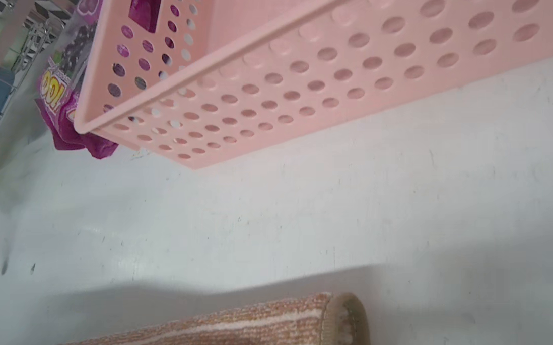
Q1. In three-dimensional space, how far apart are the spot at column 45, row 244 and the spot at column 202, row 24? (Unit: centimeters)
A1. approx 26.1 cm

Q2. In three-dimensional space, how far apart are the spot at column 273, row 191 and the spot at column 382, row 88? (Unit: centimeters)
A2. approx 8.0 cm

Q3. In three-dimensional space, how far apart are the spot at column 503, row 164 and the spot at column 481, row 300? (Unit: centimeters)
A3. approx 5.4 cm

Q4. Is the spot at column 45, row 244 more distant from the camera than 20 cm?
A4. Yes

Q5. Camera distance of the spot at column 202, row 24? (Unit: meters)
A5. It's roughly 0.298 m from the lens.

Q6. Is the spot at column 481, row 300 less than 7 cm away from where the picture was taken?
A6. No

